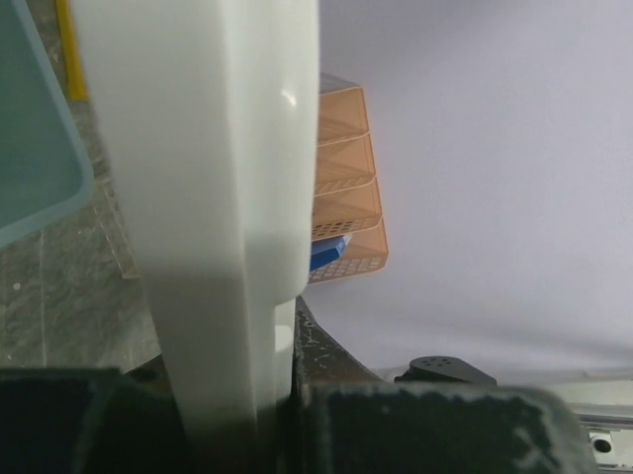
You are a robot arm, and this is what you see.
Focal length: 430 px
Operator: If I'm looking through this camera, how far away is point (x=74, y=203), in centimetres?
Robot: Roughly 31.0 cm.
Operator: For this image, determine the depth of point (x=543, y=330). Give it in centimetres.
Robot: The camera is 85.9 cm from point (x=543, y=330).
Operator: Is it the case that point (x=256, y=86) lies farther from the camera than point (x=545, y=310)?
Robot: Nope
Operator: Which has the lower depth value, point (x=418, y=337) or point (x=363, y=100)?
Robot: Point (x=363, y=100), by the look of it.
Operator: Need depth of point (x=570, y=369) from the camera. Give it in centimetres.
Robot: 88.4 cm or so.
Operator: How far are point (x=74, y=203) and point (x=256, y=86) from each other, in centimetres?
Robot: It's about 31.6 cm.
